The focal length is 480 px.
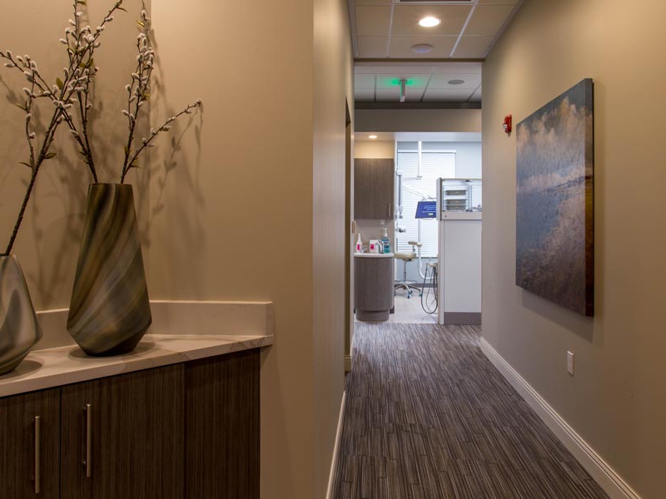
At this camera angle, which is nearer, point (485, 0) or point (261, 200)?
point (261, 200)

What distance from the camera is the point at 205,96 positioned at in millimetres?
1396

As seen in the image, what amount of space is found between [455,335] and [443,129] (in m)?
2.93

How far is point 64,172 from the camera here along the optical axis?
1.29m

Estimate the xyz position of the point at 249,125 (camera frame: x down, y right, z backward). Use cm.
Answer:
(-36, -24, -138)

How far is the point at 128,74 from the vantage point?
4.58ft

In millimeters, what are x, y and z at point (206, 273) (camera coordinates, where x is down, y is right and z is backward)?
(70, -376, -1401)

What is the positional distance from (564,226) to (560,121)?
533 mm

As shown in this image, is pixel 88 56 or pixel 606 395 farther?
pixel 606 395

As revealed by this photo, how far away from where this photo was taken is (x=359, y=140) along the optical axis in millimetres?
7101

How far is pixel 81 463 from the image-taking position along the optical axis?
1.03m

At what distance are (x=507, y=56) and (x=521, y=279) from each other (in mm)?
1674

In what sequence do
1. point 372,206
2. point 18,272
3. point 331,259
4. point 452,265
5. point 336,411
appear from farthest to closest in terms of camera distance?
point 372,206 > point 452,265 > point 336,411 > point 331,259 > point 18,272

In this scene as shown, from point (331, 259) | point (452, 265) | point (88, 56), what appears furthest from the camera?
point (452, 265)

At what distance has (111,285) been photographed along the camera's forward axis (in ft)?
3.81

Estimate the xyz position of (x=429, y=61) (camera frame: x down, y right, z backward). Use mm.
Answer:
(-1659, 852, -4202)

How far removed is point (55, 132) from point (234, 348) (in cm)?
76

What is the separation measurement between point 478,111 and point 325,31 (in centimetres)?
520

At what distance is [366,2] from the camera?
315cm

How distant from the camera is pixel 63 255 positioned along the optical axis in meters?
1.29

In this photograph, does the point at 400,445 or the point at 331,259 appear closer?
the point at 331,259

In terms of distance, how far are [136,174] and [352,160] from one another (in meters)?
2.56

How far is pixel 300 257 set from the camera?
1.37 metres
